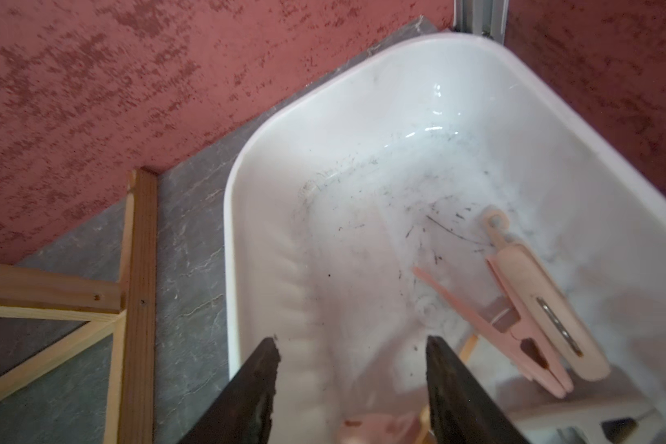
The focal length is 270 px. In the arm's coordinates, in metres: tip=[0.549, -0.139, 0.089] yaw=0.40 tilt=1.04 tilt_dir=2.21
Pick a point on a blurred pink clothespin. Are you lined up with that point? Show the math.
Blurred pink clothespin: pixel (371, 426)
Spot straight below the gripper: (395, 363)
Offset right in the picture ≈ -0.011 m
Offset up in the picture ≈ -0.025 m
Picture right, in the arm's axes = (cos(yaw), sin(yaw)) = (cos(0.40), sin(0.40)) = (0.921, 0.389)
Picture up, in the arm's axes = (-sin(yaw), cos(yaw)) = (-0.389, 0.921)
Move = offset right * picture right + offset up * picture up = -0.011 * (0.921, 0.389) + (-0.025) * (-0.389, 0.921) = (0.000, -0.027) m
Goal = tip + move = (0.549, -0.139) + (0.000, -0.027) = (0.549, -0.166) m
Length of the move = sqrt(0.000^2 + (-0.027)^2) = 0.027 m
Lined up (within 0.02 m)? 0.027 >= 0.02, so no
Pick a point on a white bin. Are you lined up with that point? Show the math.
White bin: pixel (233, 197)
Spot straight below the gripper: (395, 363)
Offset right in the picture ≈ -0.076 m
Offset up in the picture ≈ 0.079 m
Picture right, in the arm's axes = (cos(yaw), sin(yaw)) = (cos(0.40), sin(0.40)) = (0.921, 0.389)
Picture up, in the arm's axes = (-sin(yaw), cos(yaw)) = (-0.389, 0.921)
Move = offset right * picture right + offset up * picture up = -0.076 * (0.921, 0.389) + 0.079 * (-0.389, 0.921) = (-0.101, 0.043) m
Goal = tip + move = (0.549, -0.139) + (-0.101, 0.043) = (0.448, -0.096) m
Length of the move = sqrt((-0.101)^2 + 0.043^2) = 0.110 m
Lined up (within 0.02 m)? 0.110 >= 0.02, so no
